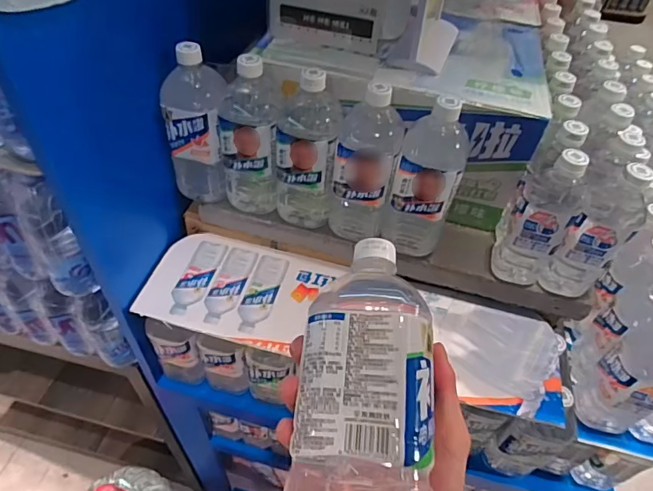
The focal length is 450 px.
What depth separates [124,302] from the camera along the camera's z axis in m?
0.645

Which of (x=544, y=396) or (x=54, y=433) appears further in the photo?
(x=54, y=433)

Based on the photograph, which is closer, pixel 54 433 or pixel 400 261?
pixel 400 261

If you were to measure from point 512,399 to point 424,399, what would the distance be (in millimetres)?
410

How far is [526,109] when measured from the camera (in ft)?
1.808

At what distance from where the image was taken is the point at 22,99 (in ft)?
1.302

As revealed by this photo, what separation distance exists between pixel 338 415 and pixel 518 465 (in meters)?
0.638

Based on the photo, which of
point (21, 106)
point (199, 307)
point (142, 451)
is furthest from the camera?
point (142, 451)

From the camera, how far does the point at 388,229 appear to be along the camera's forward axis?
2.107 ft

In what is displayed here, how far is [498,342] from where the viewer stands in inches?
25.57

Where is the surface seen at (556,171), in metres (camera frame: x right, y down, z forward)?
(0.265, -0.086, 0.524)

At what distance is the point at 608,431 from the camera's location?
1.982ft

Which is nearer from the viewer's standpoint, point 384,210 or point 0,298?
point 384,210

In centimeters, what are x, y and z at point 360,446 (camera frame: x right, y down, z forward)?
(1.7, 10.3, 23.3)

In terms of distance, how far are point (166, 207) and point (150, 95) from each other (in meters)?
0.183

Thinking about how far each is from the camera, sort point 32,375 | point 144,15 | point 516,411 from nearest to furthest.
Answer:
point 144,15, point 516,411, point 32,375

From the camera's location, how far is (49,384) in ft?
3.814

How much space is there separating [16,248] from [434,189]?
1.806 ft

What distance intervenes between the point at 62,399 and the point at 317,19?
3.633 ft

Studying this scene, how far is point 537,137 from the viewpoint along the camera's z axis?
573mm

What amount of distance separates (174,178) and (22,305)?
0.316 metres

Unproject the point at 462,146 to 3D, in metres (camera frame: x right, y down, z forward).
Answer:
(0.162, -0.117, 0.539)

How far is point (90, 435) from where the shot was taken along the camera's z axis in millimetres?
1426
